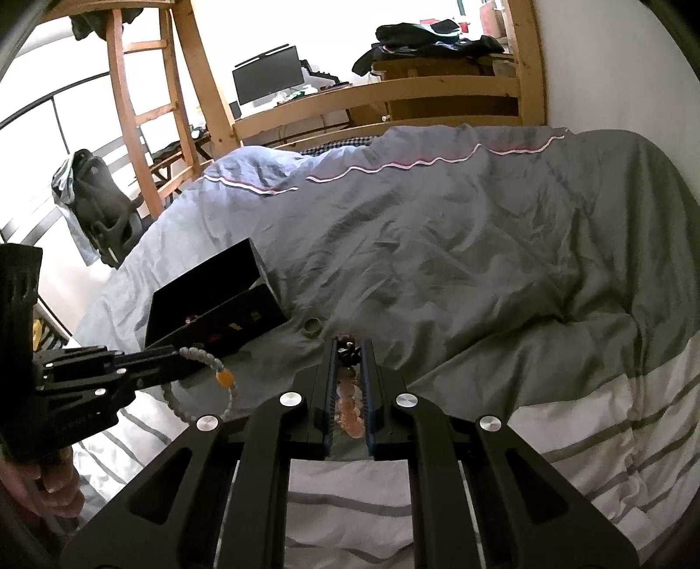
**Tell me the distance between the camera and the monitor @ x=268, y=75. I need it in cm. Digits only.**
143.2

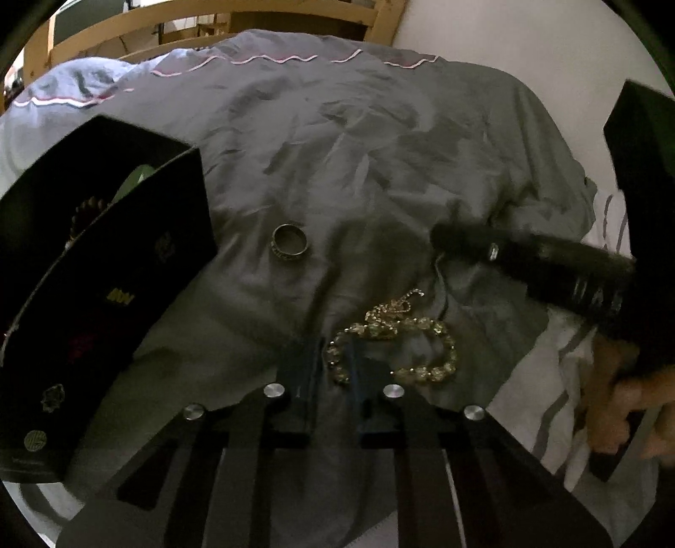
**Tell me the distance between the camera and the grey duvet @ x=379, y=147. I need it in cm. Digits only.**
18.7

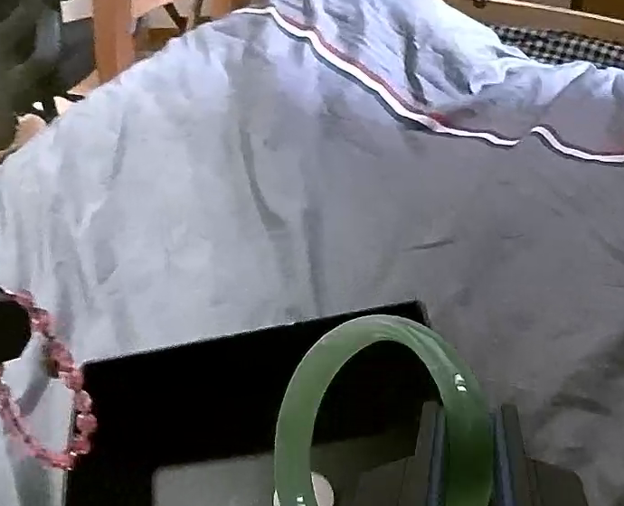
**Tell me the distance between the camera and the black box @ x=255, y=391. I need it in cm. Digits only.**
27.1

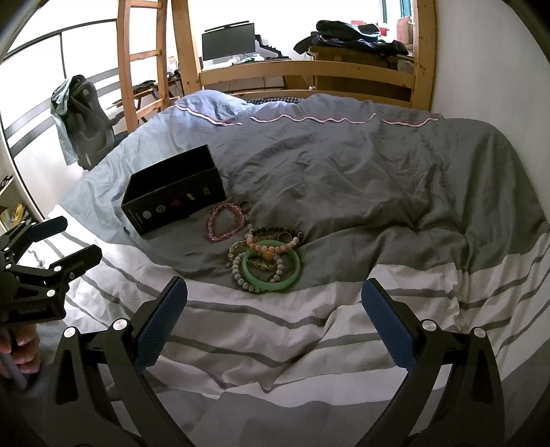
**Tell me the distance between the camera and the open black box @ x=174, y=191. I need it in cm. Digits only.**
30.0

